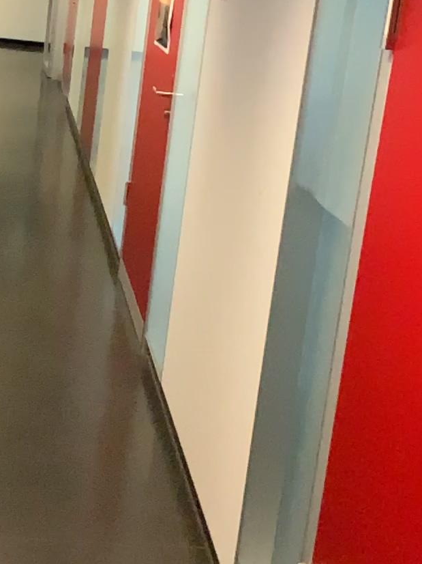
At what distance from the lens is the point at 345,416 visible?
211 cm

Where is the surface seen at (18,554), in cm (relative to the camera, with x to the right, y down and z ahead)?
(-51, 72, 295)

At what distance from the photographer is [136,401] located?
3.99 m

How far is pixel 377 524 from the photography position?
1.92m

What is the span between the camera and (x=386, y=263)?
195 centimetres

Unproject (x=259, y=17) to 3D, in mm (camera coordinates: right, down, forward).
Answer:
(140, -751, 3060)

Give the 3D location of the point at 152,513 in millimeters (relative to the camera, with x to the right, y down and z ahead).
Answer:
(-175, 671, 3264)

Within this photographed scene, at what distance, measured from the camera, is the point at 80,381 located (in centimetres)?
409

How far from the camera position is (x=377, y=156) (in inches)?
77.9

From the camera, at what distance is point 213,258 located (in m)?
3.33

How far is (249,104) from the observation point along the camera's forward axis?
3193 millimetres

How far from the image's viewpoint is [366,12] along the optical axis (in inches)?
94.1
